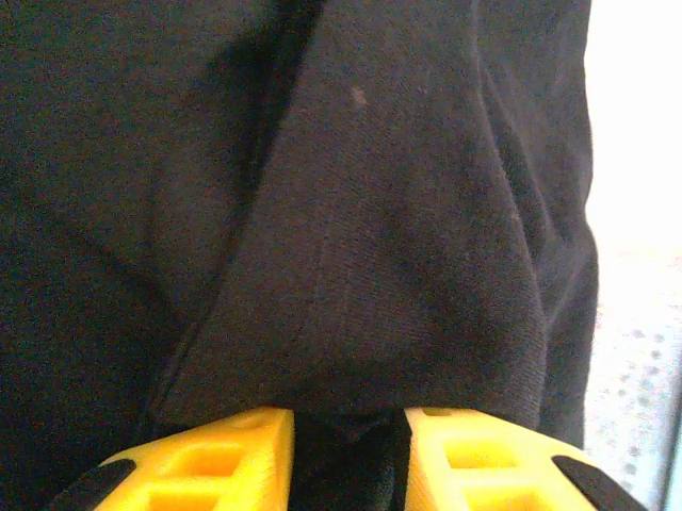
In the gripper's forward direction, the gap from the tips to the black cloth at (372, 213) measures 7 millimeters.
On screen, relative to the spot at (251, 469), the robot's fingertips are higher.
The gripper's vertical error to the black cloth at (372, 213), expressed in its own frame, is 45 millimeters up.
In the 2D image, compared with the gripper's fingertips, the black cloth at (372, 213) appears higher.
